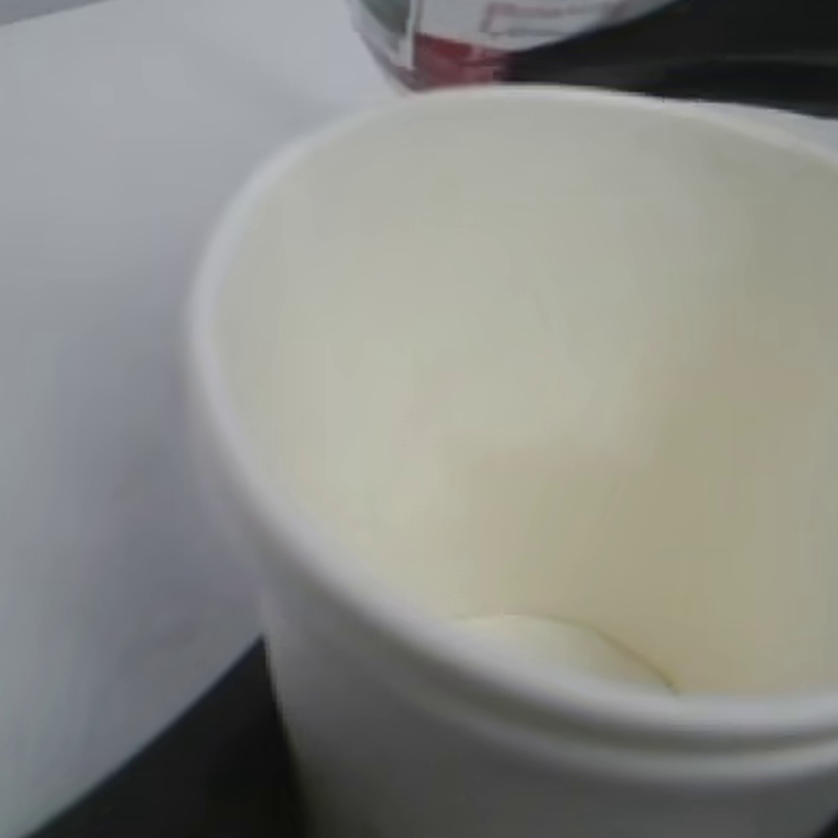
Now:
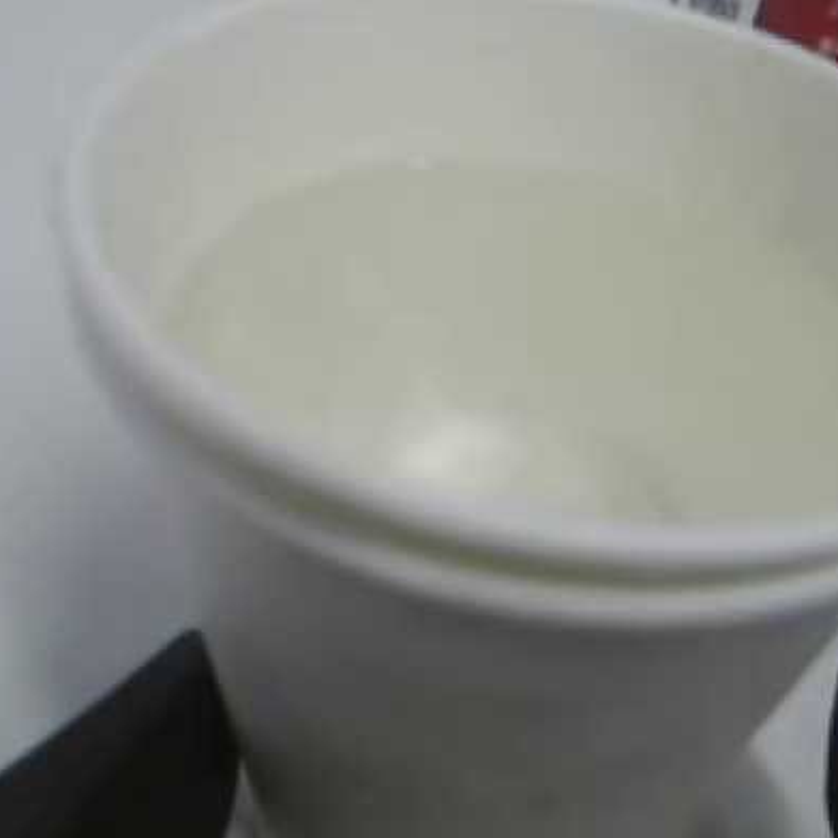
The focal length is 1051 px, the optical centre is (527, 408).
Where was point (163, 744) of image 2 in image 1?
on the gripper
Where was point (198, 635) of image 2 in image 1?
on the gripper
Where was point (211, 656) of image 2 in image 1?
on the gripper
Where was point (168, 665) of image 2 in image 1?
on the gripper
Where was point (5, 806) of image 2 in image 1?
on the gripper
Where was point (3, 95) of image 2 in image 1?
out of view
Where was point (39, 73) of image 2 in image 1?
out of view
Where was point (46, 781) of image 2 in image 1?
on the gripper
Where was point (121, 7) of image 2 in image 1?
out of view
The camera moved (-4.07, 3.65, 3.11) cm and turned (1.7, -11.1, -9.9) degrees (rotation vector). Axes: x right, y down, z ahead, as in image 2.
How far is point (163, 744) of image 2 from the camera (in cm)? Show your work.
Same point in image 1: it moves with the camera, so can't triangulate
Depth ≈ 9.7 cm
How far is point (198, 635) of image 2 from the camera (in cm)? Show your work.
Same point in image 1: it moves with the camera, so can't triangulate
Depth ≈ 11.4 cm
